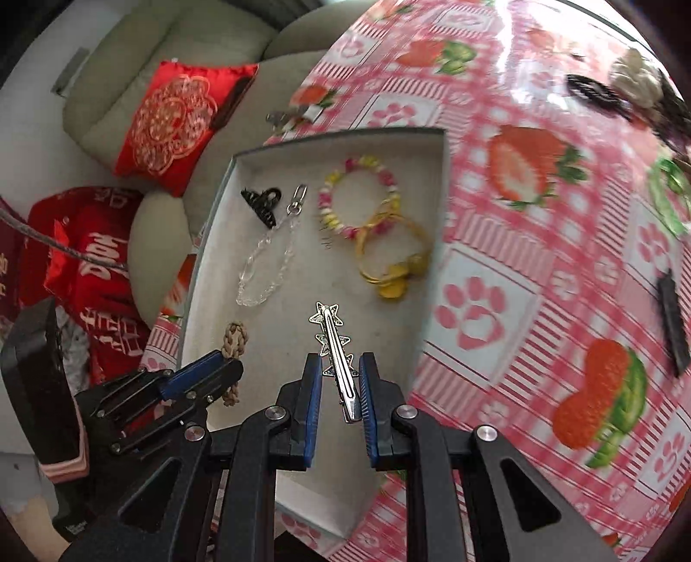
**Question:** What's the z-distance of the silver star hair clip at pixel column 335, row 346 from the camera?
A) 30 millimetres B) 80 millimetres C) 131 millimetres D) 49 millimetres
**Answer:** C

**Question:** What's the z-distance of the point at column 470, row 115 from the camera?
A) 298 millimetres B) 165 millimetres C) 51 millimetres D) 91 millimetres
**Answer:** B

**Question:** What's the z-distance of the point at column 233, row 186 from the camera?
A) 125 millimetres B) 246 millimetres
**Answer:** B

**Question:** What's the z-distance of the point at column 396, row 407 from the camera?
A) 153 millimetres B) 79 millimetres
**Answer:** B

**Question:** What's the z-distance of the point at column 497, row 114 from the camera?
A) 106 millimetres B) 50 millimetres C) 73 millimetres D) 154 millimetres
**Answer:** D

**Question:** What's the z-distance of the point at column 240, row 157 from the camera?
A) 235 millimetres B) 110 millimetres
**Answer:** A

